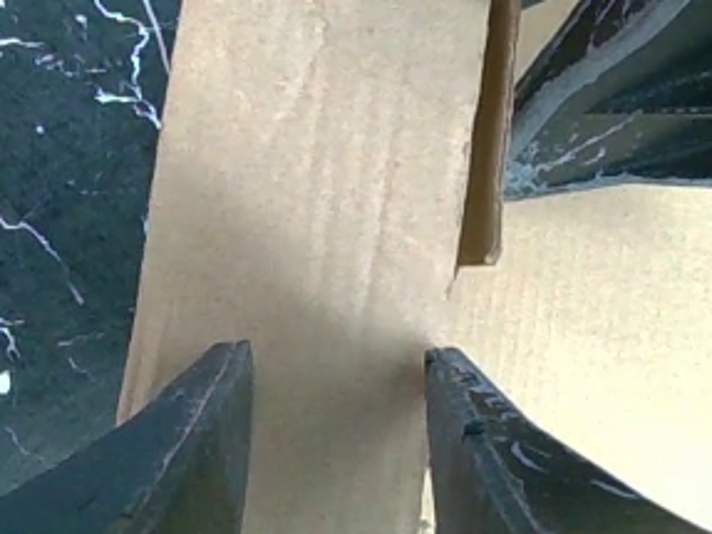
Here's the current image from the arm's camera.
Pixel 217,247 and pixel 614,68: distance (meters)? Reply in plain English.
Roughly 0.07 m in a straight line.
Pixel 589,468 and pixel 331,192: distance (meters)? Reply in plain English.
Roughly 0.07 m in a straight line.
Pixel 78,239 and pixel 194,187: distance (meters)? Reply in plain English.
Roughly 0.10 m in a straight line.
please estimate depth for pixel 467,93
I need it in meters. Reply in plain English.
0.16 m, roughly.
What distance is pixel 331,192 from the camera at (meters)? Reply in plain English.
Pixel 331,192 sits about 0.16 m away.
